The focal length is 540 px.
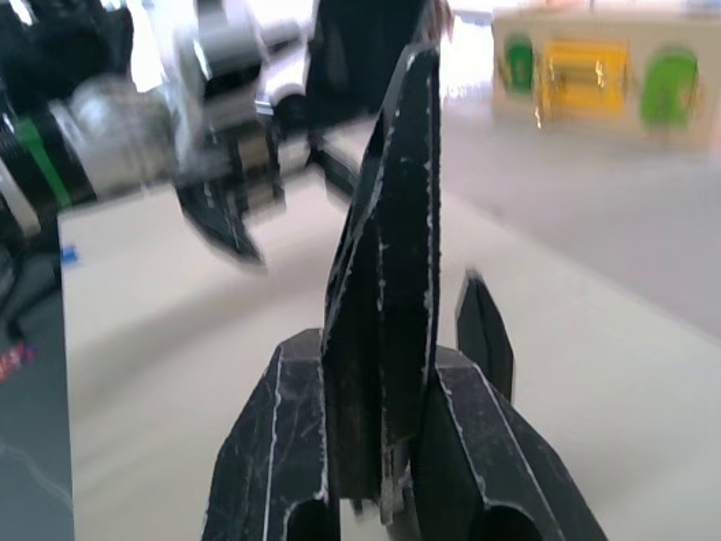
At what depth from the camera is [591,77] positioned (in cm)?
65.4

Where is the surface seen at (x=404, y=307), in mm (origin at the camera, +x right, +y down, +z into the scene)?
(6, 5, 70)

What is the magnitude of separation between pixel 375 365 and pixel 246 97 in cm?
26.4

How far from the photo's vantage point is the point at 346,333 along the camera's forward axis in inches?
2.87

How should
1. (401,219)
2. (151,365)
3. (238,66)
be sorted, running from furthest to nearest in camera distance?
(151,365), (238,66), (401,219)

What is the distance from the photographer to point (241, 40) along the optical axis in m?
0.281

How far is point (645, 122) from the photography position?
0.625 meters

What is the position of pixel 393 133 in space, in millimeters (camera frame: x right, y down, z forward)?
(4, -18, 71)

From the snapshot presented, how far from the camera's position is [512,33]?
0.722 metres

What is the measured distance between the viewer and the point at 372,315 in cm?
7.1

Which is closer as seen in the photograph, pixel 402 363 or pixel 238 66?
pixel 402 363

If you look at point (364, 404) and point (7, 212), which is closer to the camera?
point (364, 404)

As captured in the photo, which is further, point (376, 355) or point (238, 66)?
point (238, 66)

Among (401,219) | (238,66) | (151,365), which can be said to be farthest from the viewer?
(151,365)

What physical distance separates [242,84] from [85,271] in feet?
1.049

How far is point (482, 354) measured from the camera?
0.201 m

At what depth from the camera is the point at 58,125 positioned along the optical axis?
315 millimetres

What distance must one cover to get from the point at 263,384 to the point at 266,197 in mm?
290

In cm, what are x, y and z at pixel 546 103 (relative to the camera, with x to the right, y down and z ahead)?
(23.6, -21.2, 70.4)

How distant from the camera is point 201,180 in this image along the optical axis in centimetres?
32.5

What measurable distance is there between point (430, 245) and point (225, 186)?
279 mm

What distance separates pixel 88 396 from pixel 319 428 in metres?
0.364
